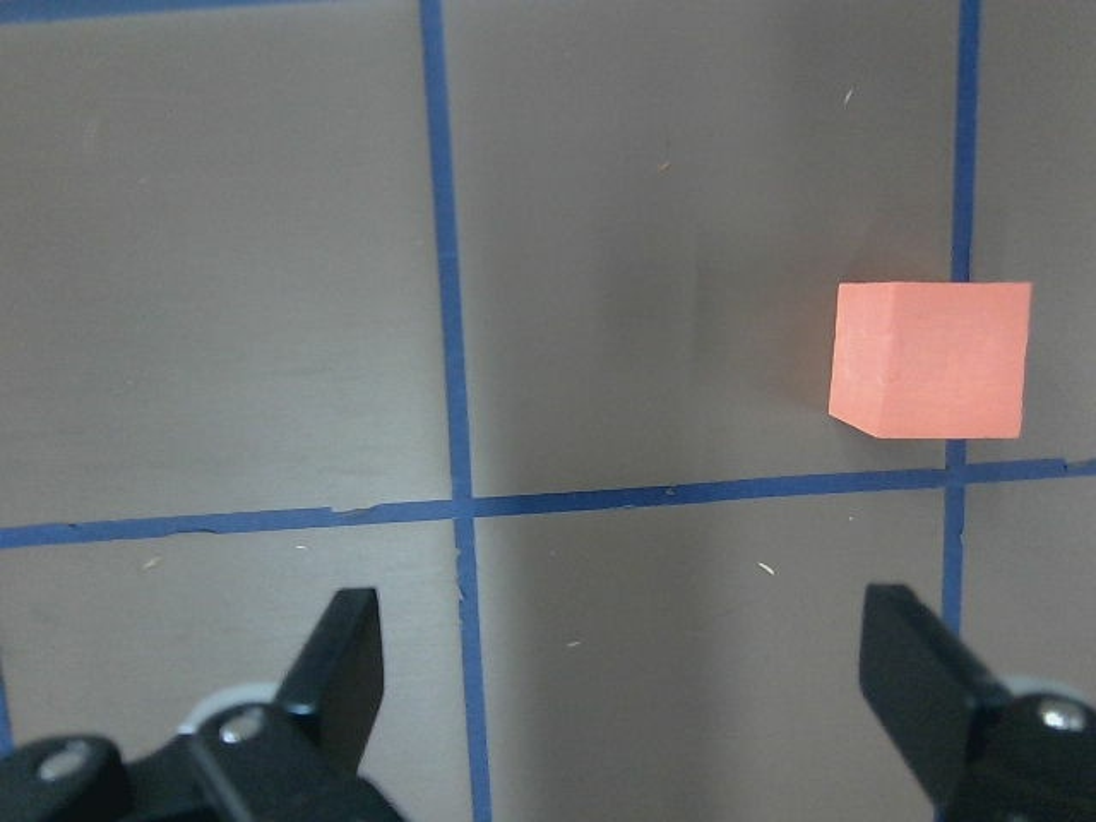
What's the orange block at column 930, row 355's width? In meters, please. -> 0.077 meters or so.
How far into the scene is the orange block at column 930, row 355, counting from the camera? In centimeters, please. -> 31.3 centimeters.
